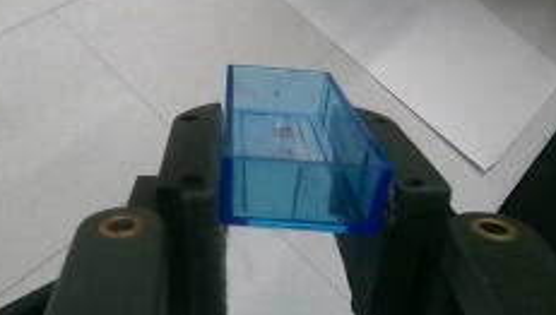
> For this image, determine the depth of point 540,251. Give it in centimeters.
approximately 7.8 centimetres
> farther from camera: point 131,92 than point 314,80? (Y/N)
Y
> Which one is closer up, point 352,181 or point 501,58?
point 352,181
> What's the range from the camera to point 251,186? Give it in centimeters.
approximately 9.1 centimetres
